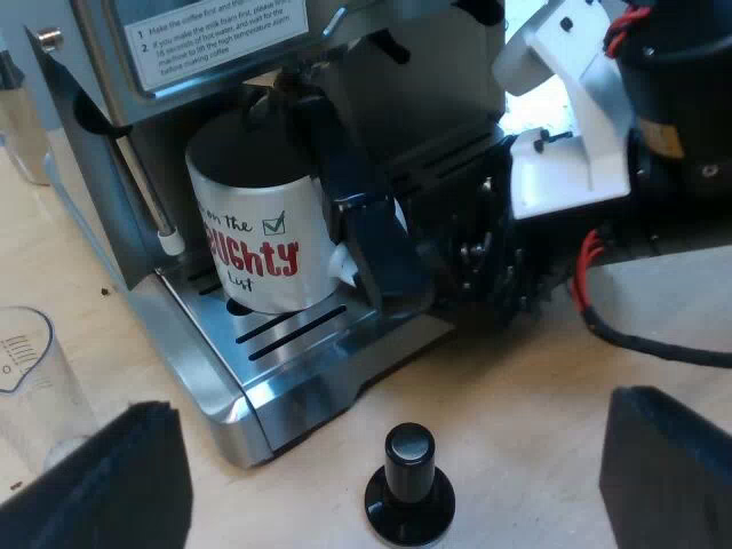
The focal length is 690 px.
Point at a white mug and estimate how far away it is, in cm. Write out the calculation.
Pixel: (278, 260)
Endpoints: (220, 117), (303, 308)
Size in the image = √((303 − 220)² + (308 − 117)²) = 208 px
Real size ≈ 11.5 cm
Distance from the camera = focal length × real size / size in the image = 690 × 11.5 / 208 = 38.1 cm
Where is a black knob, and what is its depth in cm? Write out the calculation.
Pixel: (410, 496)
Endpoints: (365, 503), (443, 473)
Size in the image = √((443 − 365)² + (503 − 473)²) = 84 px
Real size ≈ 4.6 cm
Distance from the camera = focal length × real size / size in the image = 690 × 4.6 / 84 = 37.8 cm
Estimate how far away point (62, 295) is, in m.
0.500
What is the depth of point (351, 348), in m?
0.395
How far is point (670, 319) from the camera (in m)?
0.474
